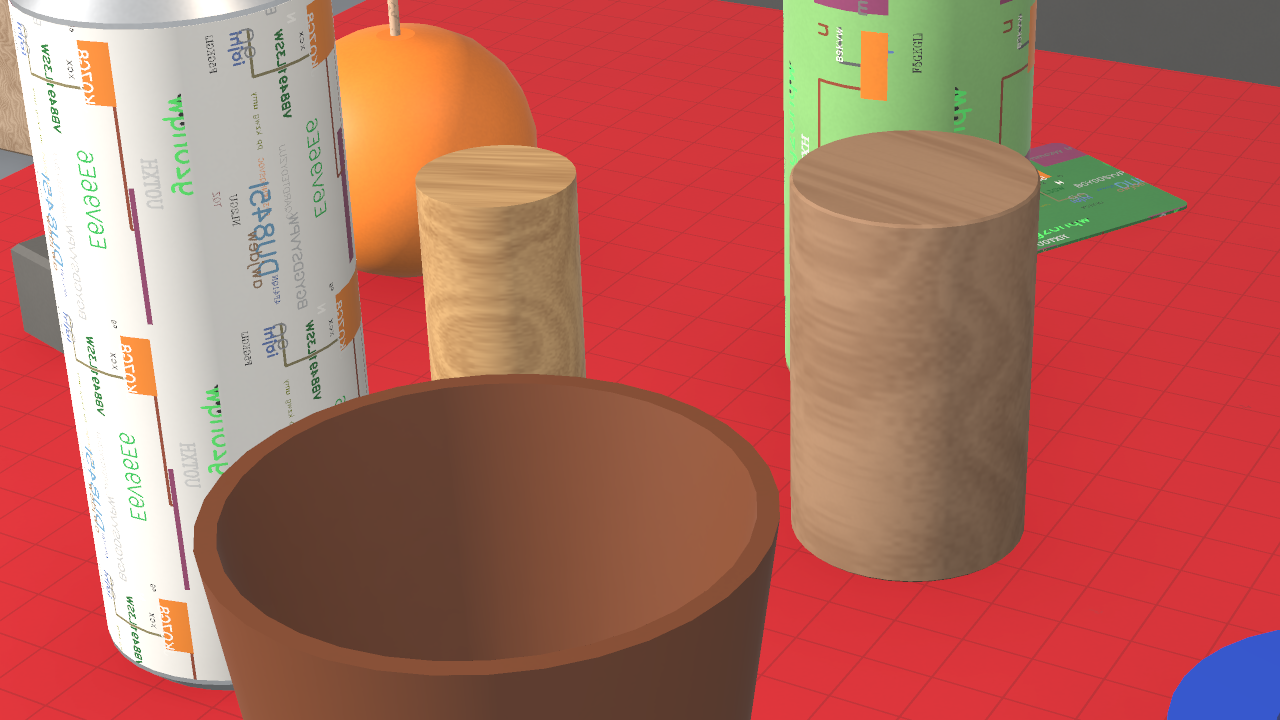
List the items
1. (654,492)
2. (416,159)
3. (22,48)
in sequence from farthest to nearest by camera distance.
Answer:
(416,159) > (22,48) > (654,492)

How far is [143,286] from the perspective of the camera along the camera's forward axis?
397mm

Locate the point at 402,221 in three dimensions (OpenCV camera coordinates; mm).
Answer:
(-56, -33, 565)

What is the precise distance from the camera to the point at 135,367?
0.405 meters

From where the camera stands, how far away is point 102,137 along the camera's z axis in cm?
38.6

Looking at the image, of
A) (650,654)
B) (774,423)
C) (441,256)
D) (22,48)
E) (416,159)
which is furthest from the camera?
(416,159)

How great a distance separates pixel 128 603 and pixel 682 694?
6.59 inches

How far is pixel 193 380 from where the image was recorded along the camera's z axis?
0.405m

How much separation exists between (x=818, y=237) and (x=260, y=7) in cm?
11.6

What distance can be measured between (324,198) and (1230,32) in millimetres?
536

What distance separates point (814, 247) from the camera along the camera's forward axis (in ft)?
1.452

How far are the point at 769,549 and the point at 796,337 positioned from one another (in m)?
0.155

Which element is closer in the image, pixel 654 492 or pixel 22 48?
pixel 654 492

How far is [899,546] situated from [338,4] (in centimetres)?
273.4

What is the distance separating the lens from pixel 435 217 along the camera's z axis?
42.4cm

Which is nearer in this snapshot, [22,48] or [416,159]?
[22,48]

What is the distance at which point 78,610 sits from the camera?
1.524ft

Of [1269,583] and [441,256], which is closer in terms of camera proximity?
[441,256]

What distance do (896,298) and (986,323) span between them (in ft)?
0.061

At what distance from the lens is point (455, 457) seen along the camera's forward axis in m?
0.352

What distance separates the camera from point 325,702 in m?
0.291

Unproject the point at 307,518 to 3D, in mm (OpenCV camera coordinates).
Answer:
(-48, 23, 341)

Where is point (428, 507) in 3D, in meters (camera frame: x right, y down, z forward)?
(-0.031, 0.022, 0.353)
